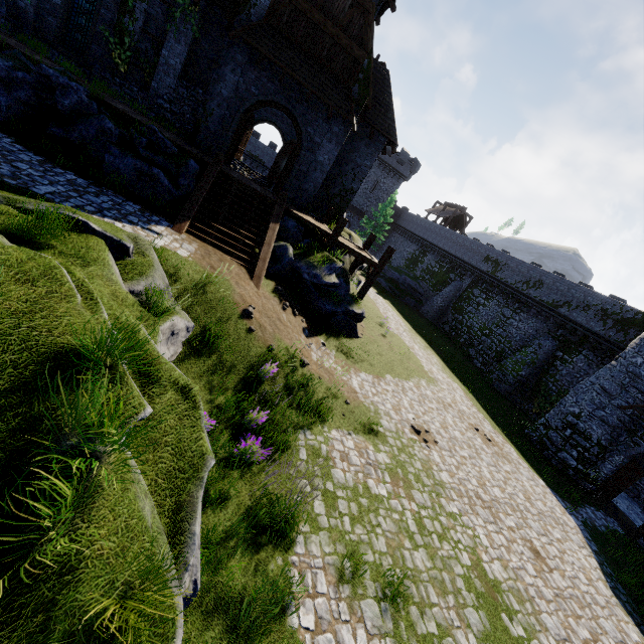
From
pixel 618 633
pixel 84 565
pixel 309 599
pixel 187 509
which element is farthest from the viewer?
pixel 618 633

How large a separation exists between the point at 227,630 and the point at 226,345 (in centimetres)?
577

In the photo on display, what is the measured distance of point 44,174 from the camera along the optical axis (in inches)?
347

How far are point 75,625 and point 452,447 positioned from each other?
42.0 ft

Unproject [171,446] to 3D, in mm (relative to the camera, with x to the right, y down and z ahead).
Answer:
(-2130, 1759, 4559)

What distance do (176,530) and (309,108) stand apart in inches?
670

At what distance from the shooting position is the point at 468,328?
34.0 meters

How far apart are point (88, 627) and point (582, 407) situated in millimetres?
23705

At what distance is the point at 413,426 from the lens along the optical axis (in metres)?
12.5

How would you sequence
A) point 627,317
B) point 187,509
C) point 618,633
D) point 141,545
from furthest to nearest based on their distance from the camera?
point 627,317
point 618,633
point 187,509
point 141,545

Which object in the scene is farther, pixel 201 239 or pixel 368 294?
pixel 368 294

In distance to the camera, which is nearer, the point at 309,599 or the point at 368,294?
the point at 309,599

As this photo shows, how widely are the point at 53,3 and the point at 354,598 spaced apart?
24422 millimetres

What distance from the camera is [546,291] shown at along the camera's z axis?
90.4 feet

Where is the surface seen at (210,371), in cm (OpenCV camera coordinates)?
(-283, 127, 820)

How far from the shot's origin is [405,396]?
14609mm

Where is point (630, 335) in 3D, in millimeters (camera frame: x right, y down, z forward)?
(20413, 899, 21312)

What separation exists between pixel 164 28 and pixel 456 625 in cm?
2416

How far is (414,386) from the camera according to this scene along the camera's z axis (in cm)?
1628

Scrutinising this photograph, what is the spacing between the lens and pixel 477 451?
13914 mm

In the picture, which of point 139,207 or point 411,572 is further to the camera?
point 139,207

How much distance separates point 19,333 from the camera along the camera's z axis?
3686 millimetres

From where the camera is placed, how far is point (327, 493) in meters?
7.50
